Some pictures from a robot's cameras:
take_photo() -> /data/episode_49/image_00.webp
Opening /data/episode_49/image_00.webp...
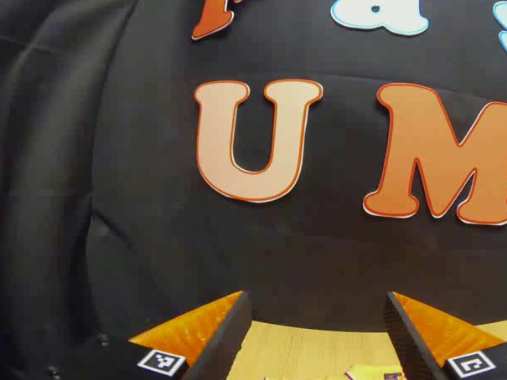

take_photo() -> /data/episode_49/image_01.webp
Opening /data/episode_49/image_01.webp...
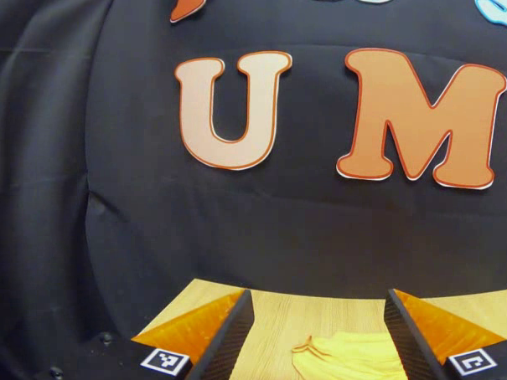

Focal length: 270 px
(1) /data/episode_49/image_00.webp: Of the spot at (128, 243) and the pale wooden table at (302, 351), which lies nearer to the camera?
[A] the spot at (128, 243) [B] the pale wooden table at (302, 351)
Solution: [B]
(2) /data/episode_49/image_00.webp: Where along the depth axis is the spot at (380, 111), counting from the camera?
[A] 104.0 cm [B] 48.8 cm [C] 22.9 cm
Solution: [B]
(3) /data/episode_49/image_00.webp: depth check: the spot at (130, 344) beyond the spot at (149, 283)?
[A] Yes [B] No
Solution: [B]
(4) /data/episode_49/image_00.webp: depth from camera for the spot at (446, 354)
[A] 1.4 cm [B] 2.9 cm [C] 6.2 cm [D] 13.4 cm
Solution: [C]
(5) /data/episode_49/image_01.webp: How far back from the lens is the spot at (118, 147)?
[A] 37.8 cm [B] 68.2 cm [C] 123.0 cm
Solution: [B]
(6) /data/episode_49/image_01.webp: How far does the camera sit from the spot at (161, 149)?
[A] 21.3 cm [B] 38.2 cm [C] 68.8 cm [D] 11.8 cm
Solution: [C]
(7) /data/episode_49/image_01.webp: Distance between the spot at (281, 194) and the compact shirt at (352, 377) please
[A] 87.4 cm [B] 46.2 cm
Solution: [B]
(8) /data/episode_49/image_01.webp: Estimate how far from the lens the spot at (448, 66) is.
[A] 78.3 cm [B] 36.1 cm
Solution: [B]
